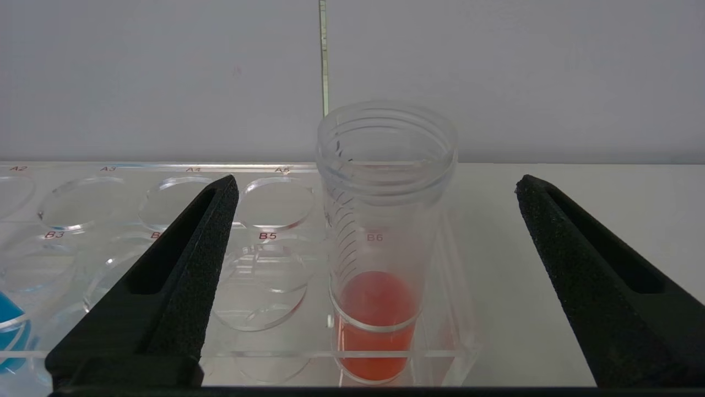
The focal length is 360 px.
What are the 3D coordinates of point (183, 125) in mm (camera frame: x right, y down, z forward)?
(-122, -52, 260)

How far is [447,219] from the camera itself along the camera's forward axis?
257mm

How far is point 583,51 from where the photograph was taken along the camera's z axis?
0.770 ft

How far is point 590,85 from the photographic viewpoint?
25.2cm

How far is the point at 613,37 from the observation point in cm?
23.0

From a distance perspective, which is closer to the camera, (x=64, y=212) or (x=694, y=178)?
(x=64, y=212)

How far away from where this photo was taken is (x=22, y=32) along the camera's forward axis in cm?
21.4

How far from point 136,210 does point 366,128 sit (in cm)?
17.1

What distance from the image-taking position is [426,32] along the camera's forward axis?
0.731 feet

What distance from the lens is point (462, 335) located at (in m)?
0.19

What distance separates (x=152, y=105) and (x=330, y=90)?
127mm

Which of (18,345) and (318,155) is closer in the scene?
(18,345)

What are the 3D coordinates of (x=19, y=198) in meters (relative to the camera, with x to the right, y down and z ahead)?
(-0.235, 0.002, 0.251)

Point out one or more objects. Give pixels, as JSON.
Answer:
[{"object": "test tube", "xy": [380, 248]}]

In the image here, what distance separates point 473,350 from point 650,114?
23.6 centimetres

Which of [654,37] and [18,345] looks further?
[654,37]

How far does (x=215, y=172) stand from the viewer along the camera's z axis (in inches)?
10.67

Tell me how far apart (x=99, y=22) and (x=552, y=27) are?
279mm
